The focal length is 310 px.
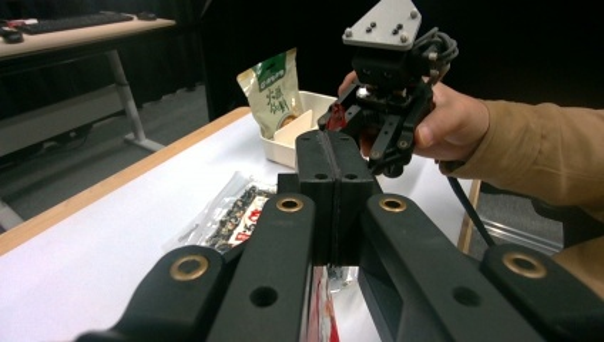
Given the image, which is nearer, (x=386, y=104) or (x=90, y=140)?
(x=386, y=104)

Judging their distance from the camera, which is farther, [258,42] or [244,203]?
[258,42]

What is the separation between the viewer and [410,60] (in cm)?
24.3

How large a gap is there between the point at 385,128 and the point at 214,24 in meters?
1.517

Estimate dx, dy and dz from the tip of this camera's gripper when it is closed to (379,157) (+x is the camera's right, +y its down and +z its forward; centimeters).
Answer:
(5.2, -0.5, 11.8)

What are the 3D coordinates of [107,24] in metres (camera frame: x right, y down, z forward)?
(-0.886, -0.667, 1.397)

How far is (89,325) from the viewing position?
12.60 inches

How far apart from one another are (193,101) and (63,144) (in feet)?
3.205

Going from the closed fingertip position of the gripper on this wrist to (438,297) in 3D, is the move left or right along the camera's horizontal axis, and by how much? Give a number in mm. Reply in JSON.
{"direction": "right", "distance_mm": 17}

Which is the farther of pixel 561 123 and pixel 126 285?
pixel 126 285

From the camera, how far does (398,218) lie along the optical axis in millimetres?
72

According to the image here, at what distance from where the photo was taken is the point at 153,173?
0.551 meters

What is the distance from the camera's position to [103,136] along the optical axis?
2081 millimetres

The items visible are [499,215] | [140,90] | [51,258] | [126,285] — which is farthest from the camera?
[140,90]

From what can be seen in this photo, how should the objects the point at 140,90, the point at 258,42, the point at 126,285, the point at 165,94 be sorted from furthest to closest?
the point at 165,94
the point at 140,90
the point at 258,42
the point at 126,285

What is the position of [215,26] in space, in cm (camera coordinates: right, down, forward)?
(-42.3, -71.1, 151.1)

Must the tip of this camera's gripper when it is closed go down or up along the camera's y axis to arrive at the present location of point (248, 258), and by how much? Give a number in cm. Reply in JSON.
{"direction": "down", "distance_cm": 2.1}

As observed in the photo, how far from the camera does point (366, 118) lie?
0.276m

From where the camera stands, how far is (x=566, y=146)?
0.977 feet

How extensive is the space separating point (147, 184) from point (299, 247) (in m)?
0.529

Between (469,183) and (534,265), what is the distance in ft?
1.713

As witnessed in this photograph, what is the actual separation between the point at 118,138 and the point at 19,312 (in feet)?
6.533

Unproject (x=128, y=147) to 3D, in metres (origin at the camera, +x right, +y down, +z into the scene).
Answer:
(-1.105, -0.152, 1.964)

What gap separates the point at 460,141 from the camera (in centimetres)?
29.4

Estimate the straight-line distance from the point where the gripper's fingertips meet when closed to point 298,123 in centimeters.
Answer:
48.8

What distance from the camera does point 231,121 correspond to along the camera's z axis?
76.3cm

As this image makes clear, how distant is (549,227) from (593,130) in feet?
4.675
